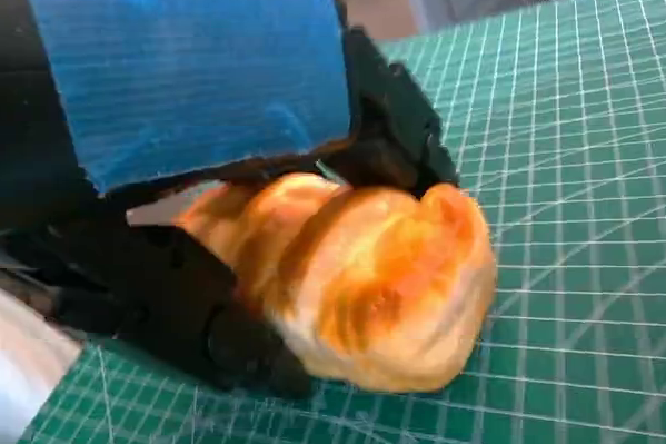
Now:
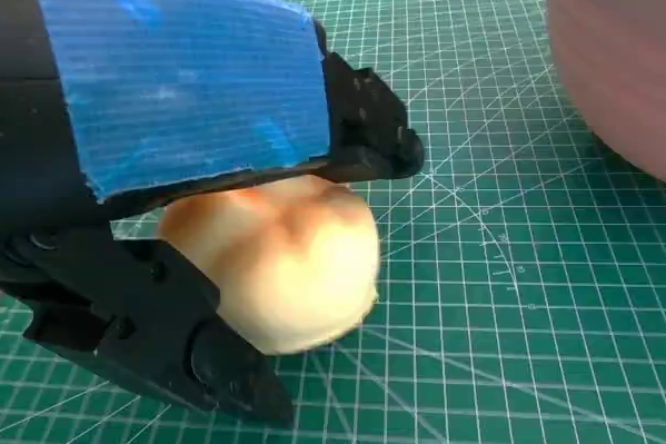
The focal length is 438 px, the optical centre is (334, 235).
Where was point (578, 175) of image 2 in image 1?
out of view
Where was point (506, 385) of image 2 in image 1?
out of view
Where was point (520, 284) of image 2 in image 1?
out of view
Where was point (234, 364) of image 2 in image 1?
on the gripper
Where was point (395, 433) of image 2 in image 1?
out of view
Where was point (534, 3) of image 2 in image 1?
out of view
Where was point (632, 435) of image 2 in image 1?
out of view
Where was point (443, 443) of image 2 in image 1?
out of view
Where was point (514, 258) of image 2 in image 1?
out of view
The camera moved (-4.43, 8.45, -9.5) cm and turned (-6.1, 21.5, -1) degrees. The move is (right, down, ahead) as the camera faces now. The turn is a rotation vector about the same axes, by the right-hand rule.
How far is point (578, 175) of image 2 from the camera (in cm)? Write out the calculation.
Match in image 1: out of view, so can't triangulate
Depth ~ 19.2 cm
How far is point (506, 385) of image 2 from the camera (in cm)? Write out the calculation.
Match in image 1: out of view, so can't triangulate
Depth ~ 14.1 cm
